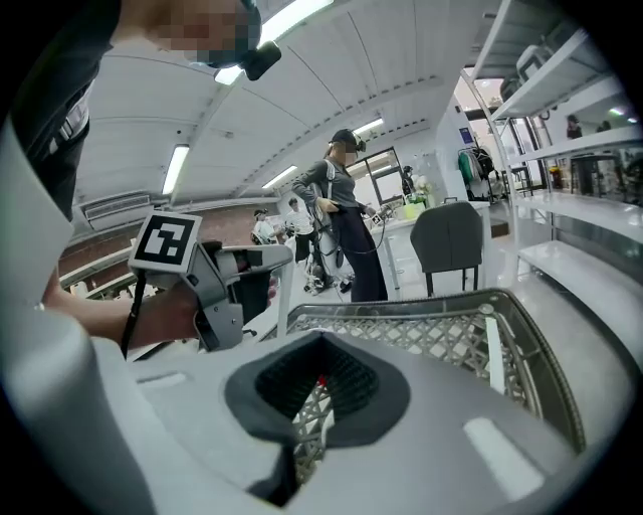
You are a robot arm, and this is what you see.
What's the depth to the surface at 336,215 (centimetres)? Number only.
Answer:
99.8
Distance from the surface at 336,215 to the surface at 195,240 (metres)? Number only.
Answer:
0.941
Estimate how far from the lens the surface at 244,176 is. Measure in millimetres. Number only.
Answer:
3461
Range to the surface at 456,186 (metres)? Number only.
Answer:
2.814
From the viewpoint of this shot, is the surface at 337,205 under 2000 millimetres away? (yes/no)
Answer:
yes
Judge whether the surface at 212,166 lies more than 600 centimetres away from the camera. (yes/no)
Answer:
no
